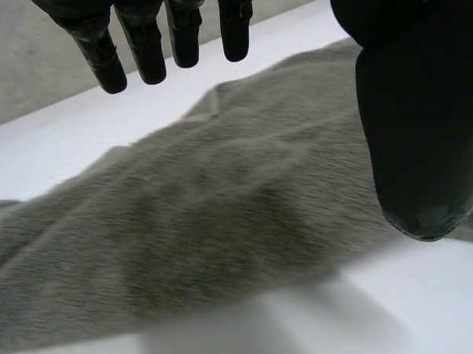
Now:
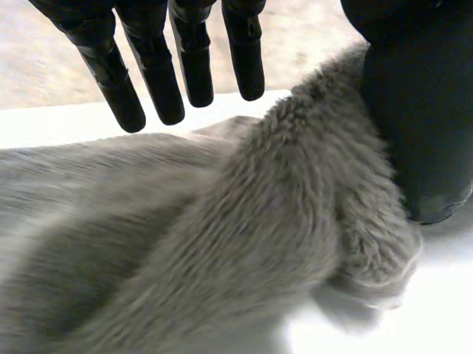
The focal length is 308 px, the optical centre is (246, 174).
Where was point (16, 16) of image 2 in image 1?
out of view
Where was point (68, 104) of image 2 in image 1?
[12, 118]
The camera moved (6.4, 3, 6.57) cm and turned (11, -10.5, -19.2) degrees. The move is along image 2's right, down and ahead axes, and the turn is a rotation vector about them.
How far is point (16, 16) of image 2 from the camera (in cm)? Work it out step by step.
Match in image 1: out of view, so can't triangulate
Depth ≈ 55.3 cm
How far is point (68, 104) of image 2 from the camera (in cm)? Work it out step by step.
Match in image 1: (12, 118)
Lens distortion: small
With the camera's turn undone = (12, 118) rotated by (-11, 10.5, 19.2) degrees = (113, 124)
Disparity in x = 113 - 68 = 45 px
Pixels from centre = 113 - 246 = -133 px
Depth = (focal length · move right - pixels from centre · move ahead) / disparity = (308 · 6.4 - (-133) · 6.57) / 45 = (1971.2 - (-873.81)) / 45 = 2845.01 / 45 = 63.2 cm
